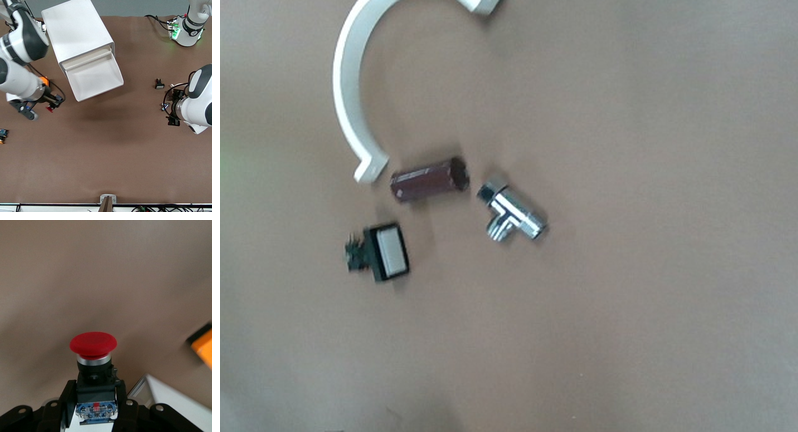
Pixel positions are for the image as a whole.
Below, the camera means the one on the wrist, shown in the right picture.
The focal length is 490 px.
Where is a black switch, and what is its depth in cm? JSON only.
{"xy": [379, 253], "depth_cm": 42.9}
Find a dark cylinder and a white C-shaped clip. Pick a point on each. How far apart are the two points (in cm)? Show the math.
Dark cylinder: pixel (426, 178), depth ≈ 39.9 cm
White C-shaped clip: pixel (348, 76), depth ≈ 41.9 cm
Offset across the image ≈ 11.8 cm
Depth offset = 41.9 − 39.9 = 2.0 cm
Total distance = √(offset across the image² + depth offset²) = √(11.8² + 2.0²) = 12.0 cm
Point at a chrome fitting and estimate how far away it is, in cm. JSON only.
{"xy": [513, 212], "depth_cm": 38.1}
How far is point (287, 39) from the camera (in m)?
0.448
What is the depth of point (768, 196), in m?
0.328
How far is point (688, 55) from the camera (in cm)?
32.6
